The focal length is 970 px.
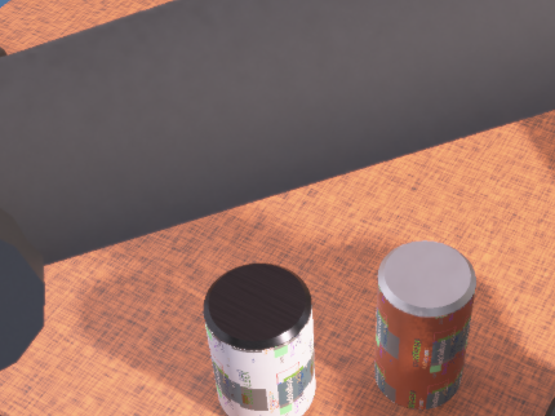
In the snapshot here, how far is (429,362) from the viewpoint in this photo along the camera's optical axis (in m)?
0.66

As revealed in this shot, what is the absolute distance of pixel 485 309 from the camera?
77.3 cm

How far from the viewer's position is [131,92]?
1.098 ft

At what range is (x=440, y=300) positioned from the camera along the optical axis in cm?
62.9

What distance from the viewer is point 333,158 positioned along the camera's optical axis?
347 millimetres

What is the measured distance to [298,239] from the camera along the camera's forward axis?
2.738ft

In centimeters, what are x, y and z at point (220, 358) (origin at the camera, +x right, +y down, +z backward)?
(-3.9, 10.2, -65.7)

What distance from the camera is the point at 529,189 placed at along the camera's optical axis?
33.91 inches

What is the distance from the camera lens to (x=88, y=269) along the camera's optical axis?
824mm

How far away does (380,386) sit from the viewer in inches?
28.31
